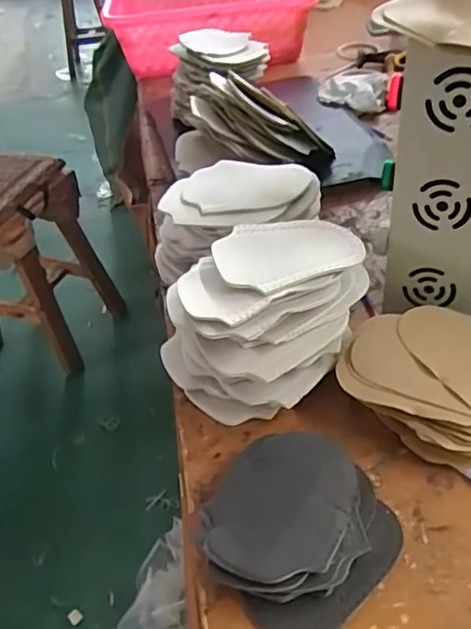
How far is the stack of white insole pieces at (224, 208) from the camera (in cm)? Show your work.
Edge pixels: (155, 257), (319, 180)
Physical span ≈ 20.1 cm
Span in pixels = √((319 - 155)² + (257 - 180)²) = 181 px
Focal length ≈ 590 px
Depth = focal length · physical span / span in pixels = 590 · 20.1 / 181 = 65.5 cm
